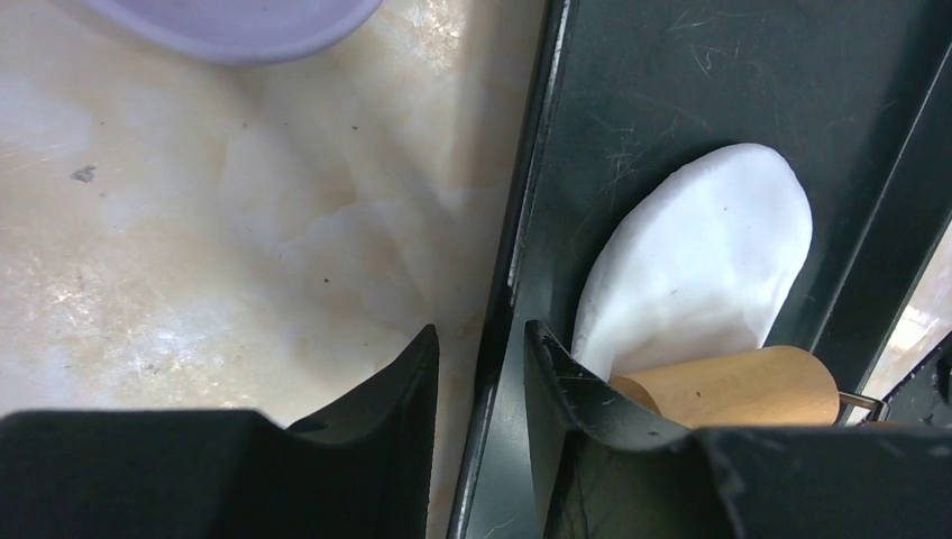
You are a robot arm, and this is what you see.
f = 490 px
The correct sideways move for the gripper to line up with the black plastic tray at pixel (x=676, y=78) is to the right.
The correct sideways move for the gripper to line up with the rolling pin at pixel (x=768, y=386) is to the right.
Vertical direction in the photo, the black plastic tray at pixel (x=676, y=78) to the rolling pin at pixel (x=768, y=386): down.
